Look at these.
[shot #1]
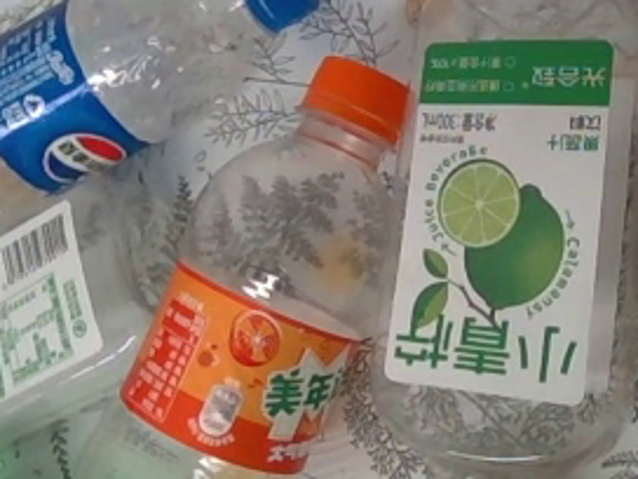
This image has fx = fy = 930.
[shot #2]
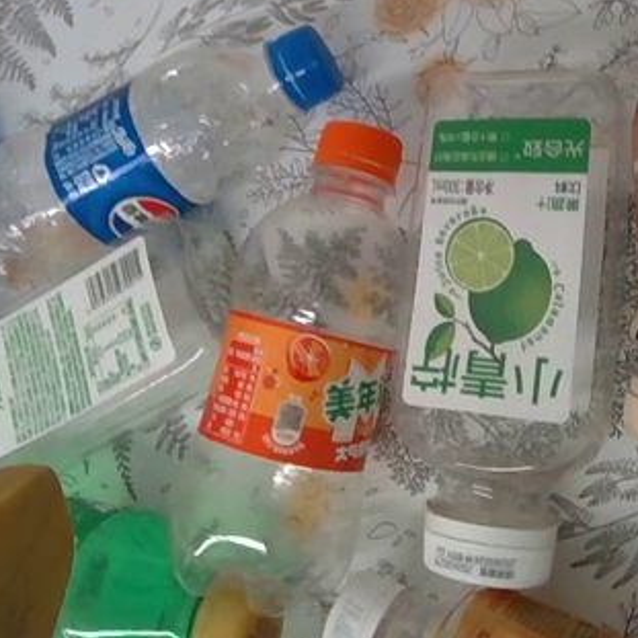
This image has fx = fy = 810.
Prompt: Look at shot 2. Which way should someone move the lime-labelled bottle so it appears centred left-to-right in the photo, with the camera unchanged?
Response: left

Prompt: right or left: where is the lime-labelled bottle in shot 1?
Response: right

